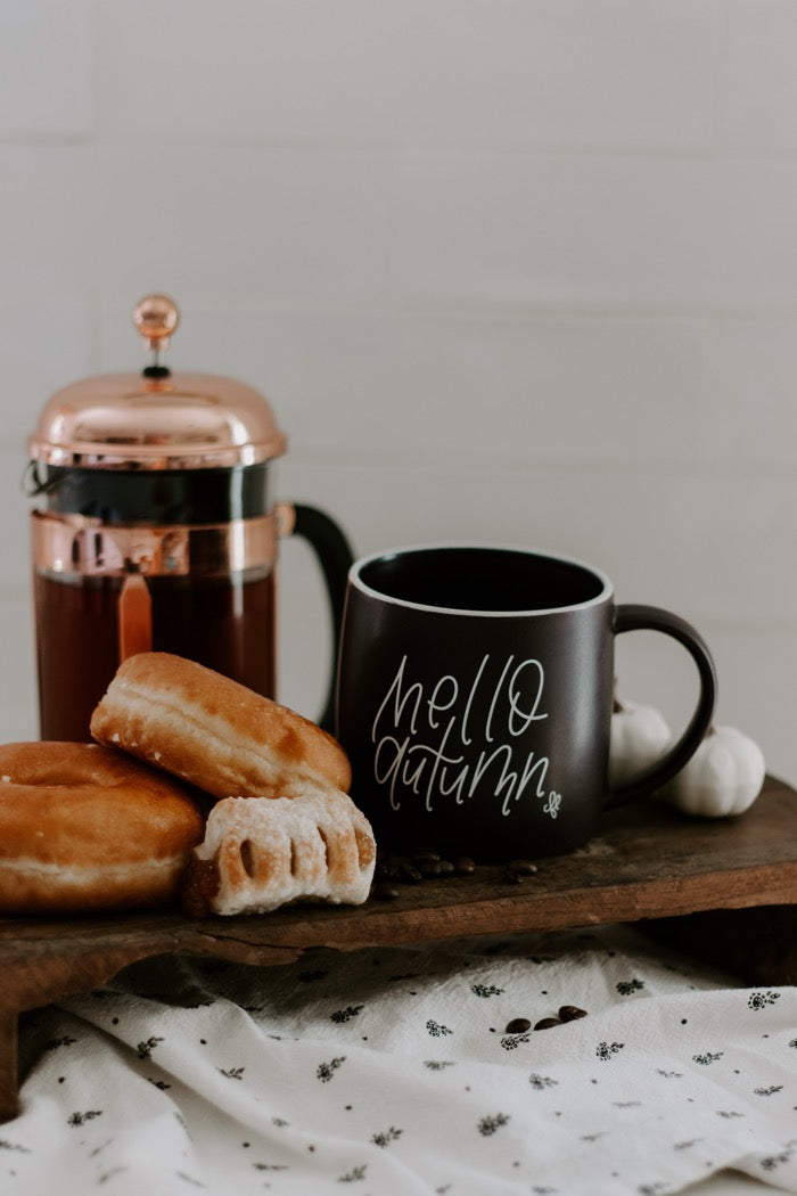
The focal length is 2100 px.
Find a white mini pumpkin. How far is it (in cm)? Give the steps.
Position in the image: (719, 776)
Opposite edges: (678, 808), (757, 745)
Span in the image = √((757 − 678)² + (808 − 745)²) = 101 px
Actual span ≈ 3.8 cm
Depth = focal length × actual span / span in the image = 2100 × 3.8 / 101 = 79.0 cm
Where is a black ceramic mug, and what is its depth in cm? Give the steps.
Position in the image: (490, 698)
Opposite edges: (339, 655), (691, 752)
Span in the image = √((691 − 339)² + (752 − 655)²) = 365 px
Actual span ≈ 12.8 cm
Depth = focal length × actual span / span in the image = 2100 × 12.8 / 365 = 73.6 cm
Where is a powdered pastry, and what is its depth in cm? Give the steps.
Position in the image: (281, 853)
Opposite edges: (186, 875), (371, 834)
Span in the image = √((371 − 186)² + (875 − 834)²) = 189 px
Actual span ≈ 6.3 cm
Depth = focal length × actual span / span in the image = 2100 × 6.3 / 189 = 70.0 cm
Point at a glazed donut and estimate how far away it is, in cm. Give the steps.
Position in the image: (213, 731)
Opposite edges: (105, 693), (348, 776)
Span in the image = √((348 − 105)² + (776 − 693)²) = 257 px
Actual span ≈ 8.8 cm
Depth = focal length × actual span / span in the image = 2100 × 8.8 / 257 = 71.9 cm
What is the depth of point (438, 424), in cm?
108.2
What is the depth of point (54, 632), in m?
0.832
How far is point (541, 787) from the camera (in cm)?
74.0
